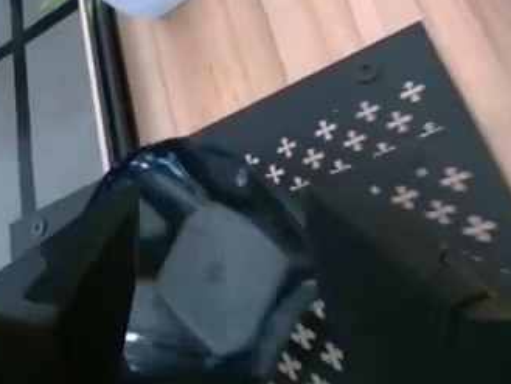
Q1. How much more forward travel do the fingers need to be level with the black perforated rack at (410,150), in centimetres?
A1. About 5.1 cm along the axis.

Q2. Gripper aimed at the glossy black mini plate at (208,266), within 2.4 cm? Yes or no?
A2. no

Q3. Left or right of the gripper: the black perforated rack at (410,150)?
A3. The black perforated rack at (410,150)? right.

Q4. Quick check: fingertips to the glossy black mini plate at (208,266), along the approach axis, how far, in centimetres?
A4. 3.6 cm forward.

